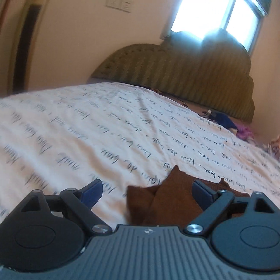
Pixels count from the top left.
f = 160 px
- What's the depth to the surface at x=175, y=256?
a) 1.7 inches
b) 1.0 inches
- a) 1.7 inches
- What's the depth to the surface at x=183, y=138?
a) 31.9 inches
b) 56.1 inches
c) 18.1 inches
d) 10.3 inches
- c) 18.1 inches
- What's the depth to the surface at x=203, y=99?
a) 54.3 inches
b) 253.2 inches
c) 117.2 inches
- a) 54.3 inches
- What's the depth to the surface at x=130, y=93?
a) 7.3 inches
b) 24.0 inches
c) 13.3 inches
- b) 24.0 inches
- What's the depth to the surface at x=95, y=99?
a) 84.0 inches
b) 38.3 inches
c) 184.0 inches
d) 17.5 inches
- d) 17.5 inches
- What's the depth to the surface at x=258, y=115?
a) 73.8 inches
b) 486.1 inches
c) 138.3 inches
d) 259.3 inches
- a) 73.8 inches
